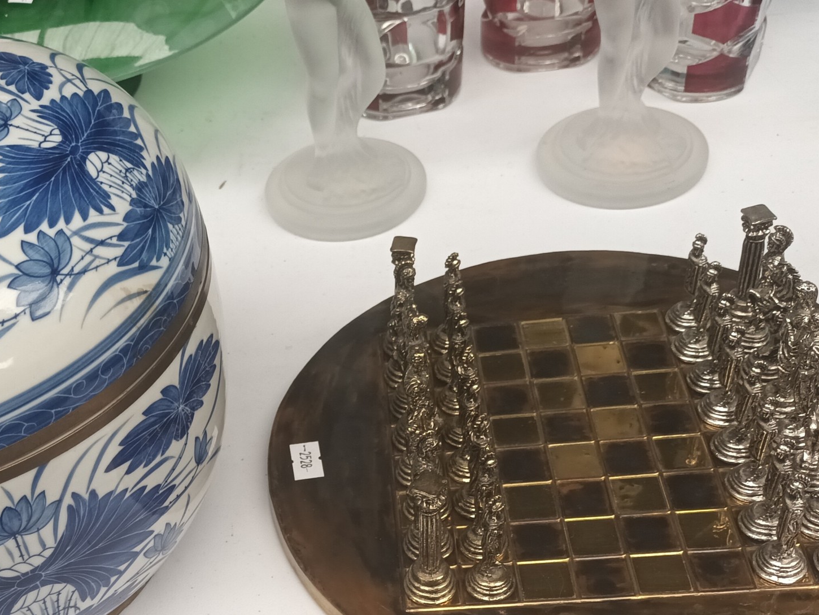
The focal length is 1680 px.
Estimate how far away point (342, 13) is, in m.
0.857
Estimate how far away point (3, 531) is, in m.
0.606
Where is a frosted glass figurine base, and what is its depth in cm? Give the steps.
Location: (622, 159)
Edge pixels: (537, 161), (706, 156)
Apparent span = sqrt((706 - 537)^2 + (161 - 156)^2) = 169 px
Real span ≈ 9.4 cm
Depth = focal length * real span / apparent span = 1680 * 9.4 / 169 = 93.4 cm
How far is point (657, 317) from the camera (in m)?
0.815
